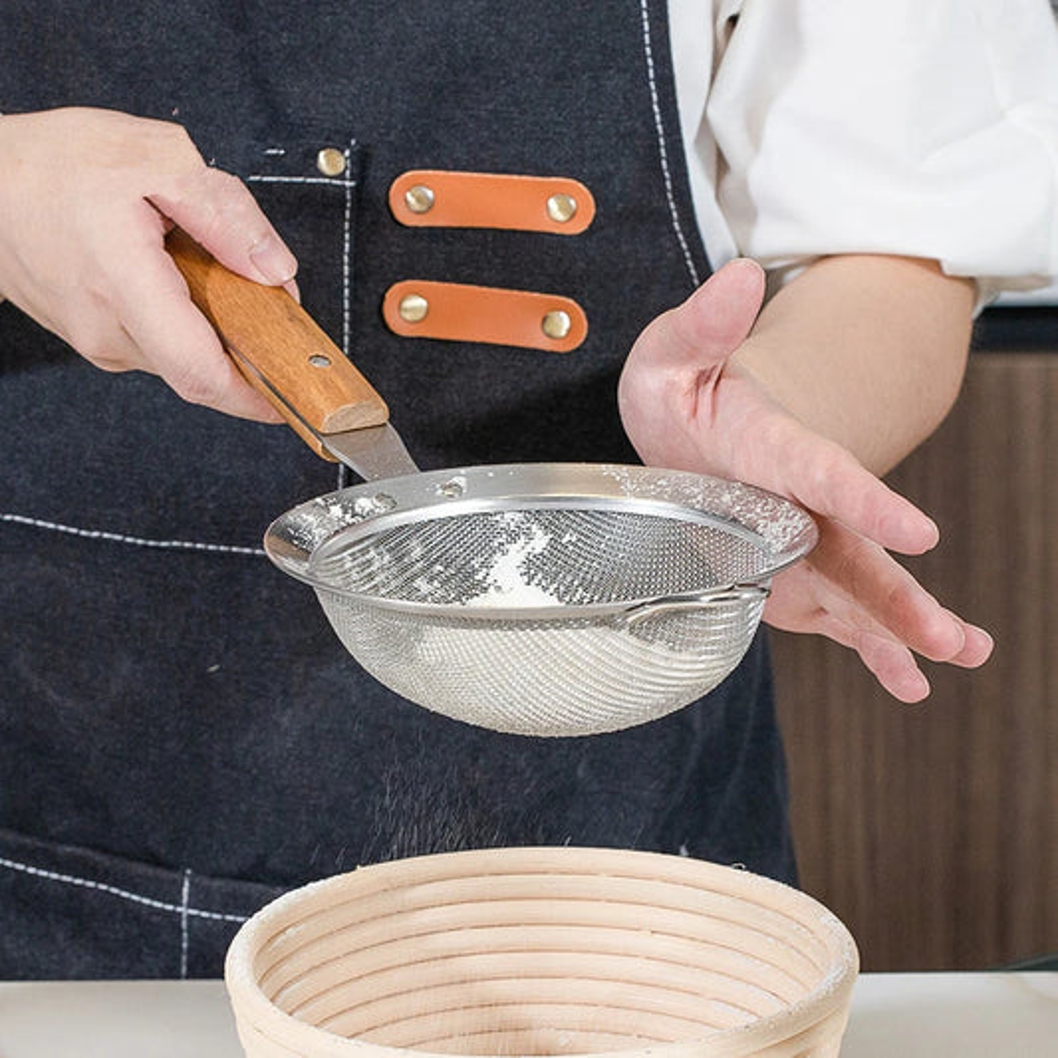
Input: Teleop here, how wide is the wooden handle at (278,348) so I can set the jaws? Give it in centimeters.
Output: My estimate is 2.8 centimeters.
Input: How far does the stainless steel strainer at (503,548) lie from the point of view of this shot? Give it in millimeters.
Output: It's roughly 868 millimeters from the lens.
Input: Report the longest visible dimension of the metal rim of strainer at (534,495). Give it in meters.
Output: I make the metal rim of strainer at (534,495) about 0.172 meters.
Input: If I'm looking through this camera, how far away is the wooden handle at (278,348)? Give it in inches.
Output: 32.5 inches or so.
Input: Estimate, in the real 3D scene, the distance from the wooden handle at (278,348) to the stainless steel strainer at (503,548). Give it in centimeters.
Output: About 10.4 centimeters, straight-line.
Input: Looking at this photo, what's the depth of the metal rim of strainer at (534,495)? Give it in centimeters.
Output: The camera is 85.4 centimeters from the metal rim of strainer at (534,495).
